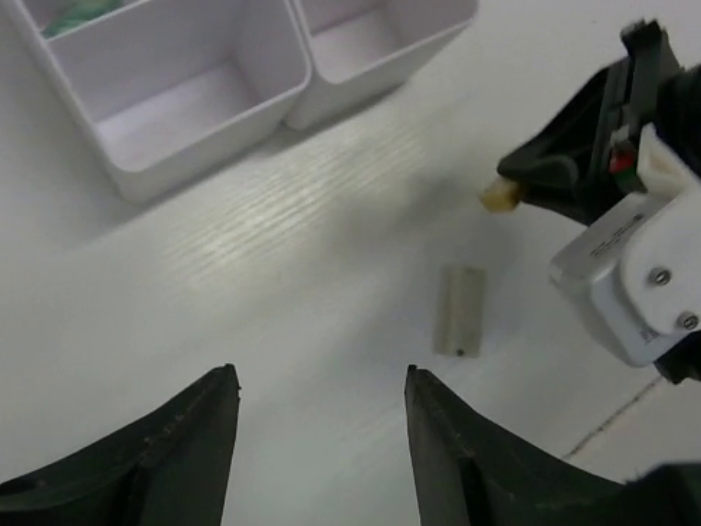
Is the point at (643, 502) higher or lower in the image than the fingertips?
lower
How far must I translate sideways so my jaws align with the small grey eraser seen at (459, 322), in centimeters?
7.6cm right
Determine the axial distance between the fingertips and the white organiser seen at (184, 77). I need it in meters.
0.197m
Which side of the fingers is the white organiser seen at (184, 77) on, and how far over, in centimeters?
7.4cm left
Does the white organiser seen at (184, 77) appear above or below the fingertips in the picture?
above
